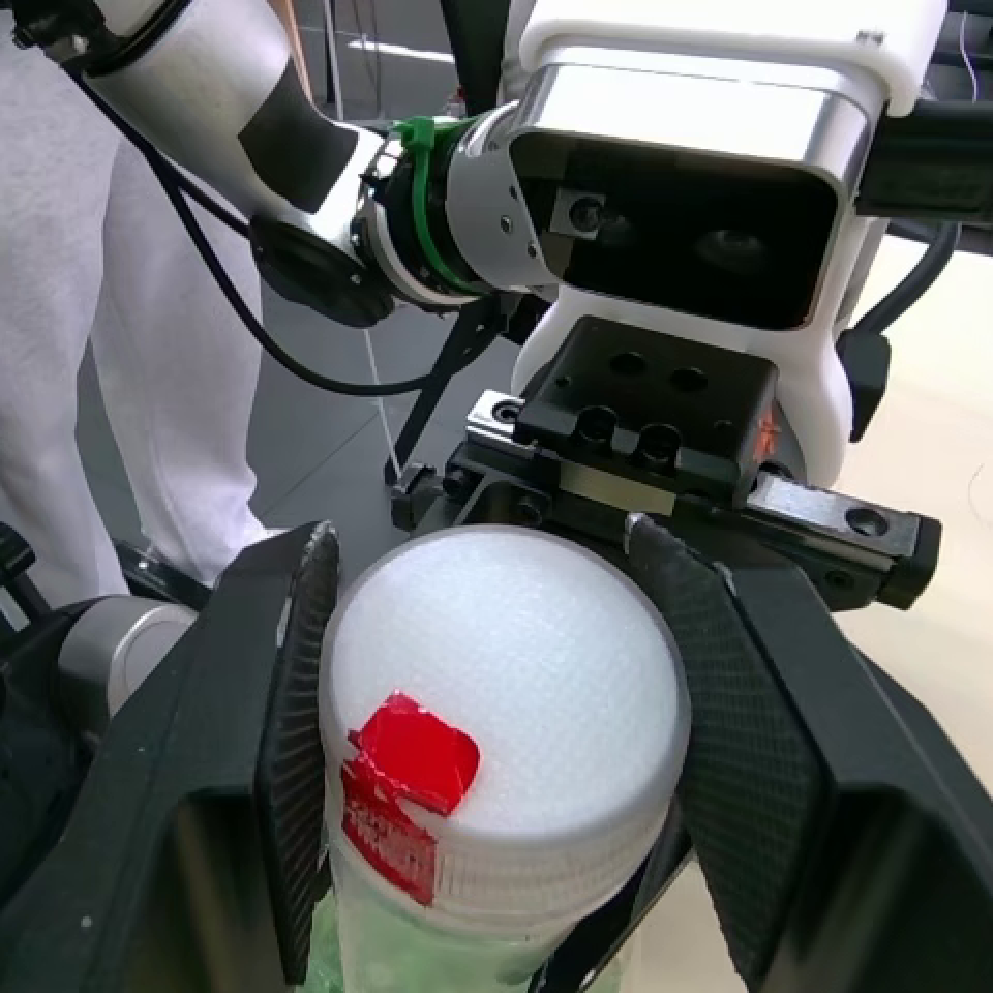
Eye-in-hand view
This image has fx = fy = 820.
Input: how wide would u say the cap located at (503, 694) is
1) 1.7 centimeters
2) 3.5 centimeters
3) 0.9 centimeters
4) 0.4 centimeters
Output: 2)
